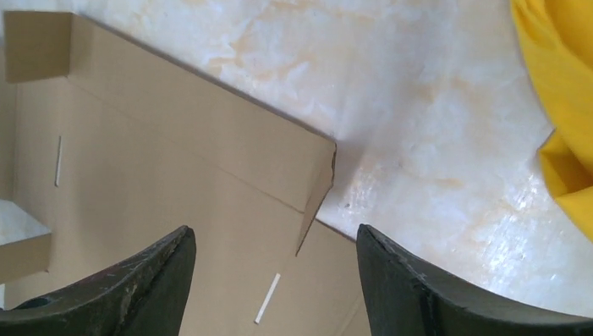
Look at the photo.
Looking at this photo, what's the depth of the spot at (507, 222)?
8.8 in
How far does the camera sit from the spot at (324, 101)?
9.8 in
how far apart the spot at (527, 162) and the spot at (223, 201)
8.4 in
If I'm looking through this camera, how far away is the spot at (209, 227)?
12.3 in
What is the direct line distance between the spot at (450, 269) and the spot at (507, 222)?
1.9 in
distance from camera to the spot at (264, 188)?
11.1 in
